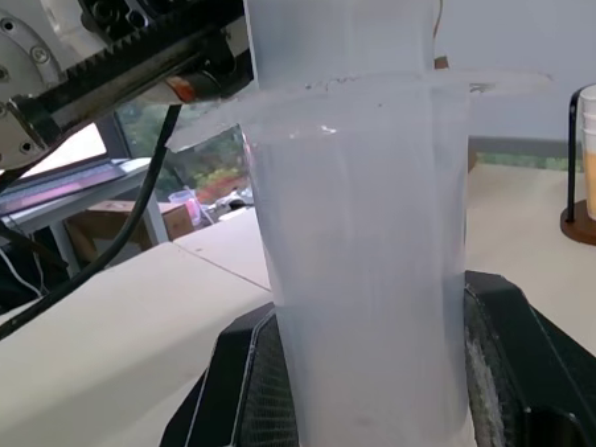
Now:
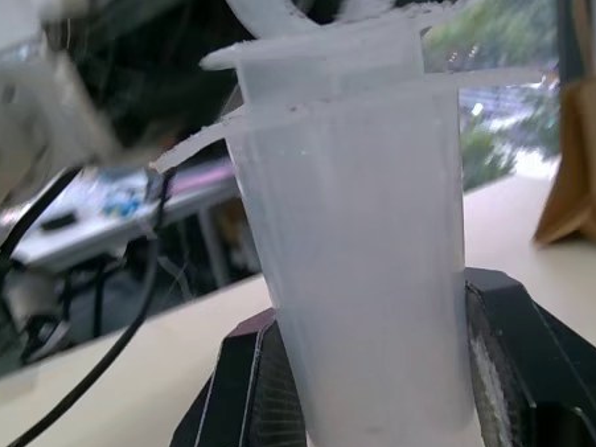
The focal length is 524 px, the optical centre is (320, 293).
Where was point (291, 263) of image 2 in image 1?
moved
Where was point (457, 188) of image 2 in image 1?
on the gripper
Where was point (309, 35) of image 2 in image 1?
moved
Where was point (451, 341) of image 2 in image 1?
moved
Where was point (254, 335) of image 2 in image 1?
on the gripper
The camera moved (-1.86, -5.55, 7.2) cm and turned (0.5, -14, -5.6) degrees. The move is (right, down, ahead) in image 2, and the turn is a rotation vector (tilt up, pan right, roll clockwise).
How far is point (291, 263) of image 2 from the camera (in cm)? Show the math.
In image 1: it moved, so can't triangulate
Depth ~ 8.2 cm
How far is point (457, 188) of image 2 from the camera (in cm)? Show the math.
In image 1: it moves with the camera, so can't triangulate
Depth ~ 8.2 cm
